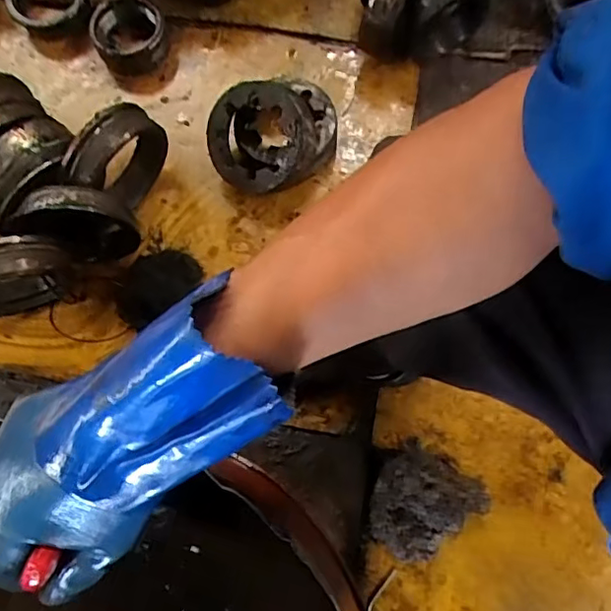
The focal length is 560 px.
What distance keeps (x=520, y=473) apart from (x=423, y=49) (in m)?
0.750

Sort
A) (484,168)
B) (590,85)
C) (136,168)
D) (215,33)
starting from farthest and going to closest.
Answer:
1. (215,33)
2. (136,168)
3. (484,168)
4. (590,85)

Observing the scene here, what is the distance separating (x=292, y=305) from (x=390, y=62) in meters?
0.893

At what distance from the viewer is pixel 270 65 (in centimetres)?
104.4

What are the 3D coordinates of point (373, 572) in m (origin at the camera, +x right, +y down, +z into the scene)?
(0.096, 0.373, 0.787)

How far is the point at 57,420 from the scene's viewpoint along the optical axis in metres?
0.275

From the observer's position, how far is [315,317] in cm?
28.3

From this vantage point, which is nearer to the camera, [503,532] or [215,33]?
[503,532]

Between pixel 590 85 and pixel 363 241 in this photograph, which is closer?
pixel 590 85

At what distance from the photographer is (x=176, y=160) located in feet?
3.110

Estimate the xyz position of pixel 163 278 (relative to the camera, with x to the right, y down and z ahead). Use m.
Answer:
(-0.211, -0.040, 0.834)

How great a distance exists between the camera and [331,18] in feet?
3.430

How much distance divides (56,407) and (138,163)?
25.89 inches

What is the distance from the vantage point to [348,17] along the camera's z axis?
3.463 ft

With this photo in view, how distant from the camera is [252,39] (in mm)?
1021

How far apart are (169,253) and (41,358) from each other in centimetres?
25.3

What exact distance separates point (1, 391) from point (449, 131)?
2.585 feet

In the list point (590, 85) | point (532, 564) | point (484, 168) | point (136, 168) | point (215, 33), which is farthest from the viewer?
point (215, 33)

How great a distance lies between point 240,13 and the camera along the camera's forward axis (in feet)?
3.296

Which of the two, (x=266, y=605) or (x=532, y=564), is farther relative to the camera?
(x=532, y=564)

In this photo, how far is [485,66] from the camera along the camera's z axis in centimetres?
111.1

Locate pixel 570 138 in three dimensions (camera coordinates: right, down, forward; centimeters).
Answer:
(10.7, -6.8, 22.8)

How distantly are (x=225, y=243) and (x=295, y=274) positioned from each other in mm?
661
